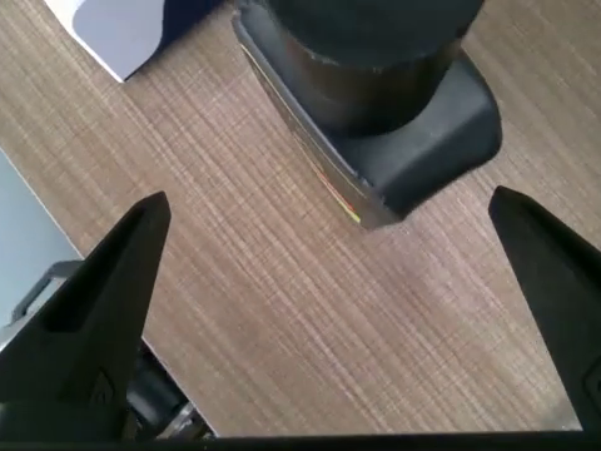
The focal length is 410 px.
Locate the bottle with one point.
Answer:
(378,95)

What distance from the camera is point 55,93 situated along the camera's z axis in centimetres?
20.5

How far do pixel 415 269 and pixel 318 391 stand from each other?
71 mm

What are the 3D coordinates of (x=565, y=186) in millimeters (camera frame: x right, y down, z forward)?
(118, -18, 182)

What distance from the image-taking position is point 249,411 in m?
0.189

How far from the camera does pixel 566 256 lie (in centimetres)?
9.1

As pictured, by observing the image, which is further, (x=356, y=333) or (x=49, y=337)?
(x=356, y=333)

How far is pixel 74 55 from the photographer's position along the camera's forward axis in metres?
0.206

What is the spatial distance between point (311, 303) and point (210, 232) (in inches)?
2.29

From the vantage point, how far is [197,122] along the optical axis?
19.9 cm

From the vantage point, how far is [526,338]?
7.12 inches

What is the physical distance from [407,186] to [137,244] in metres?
0.067

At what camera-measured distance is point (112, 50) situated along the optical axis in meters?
0.188

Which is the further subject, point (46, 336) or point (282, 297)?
point (282, 297)

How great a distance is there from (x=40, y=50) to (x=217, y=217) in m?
0.128

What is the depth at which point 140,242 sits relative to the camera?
0.104 m

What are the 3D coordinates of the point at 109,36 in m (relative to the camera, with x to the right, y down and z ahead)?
(-0.088, -0.087, 0.185)
